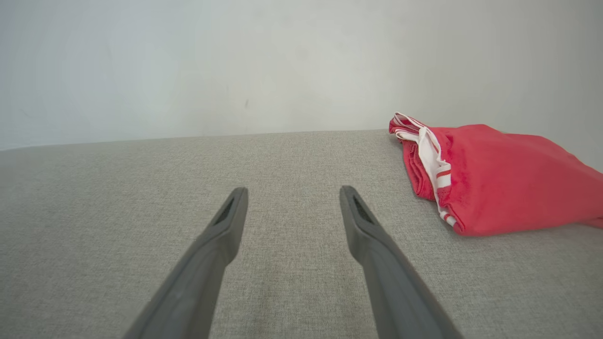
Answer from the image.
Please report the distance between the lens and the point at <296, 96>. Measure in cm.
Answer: Maybe 49.0 centimetres.
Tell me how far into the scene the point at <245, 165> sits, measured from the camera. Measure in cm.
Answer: 27.5 centimetres, roughly.
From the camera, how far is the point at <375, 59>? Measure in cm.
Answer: Its depth is about 44.3 centimetres.
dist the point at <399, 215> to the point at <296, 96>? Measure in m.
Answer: approx 0.373 metres
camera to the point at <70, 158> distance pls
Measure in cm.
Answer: I'd say 31.7 centimetres.
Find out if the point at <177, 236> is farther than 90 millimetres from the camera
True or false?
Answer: True.
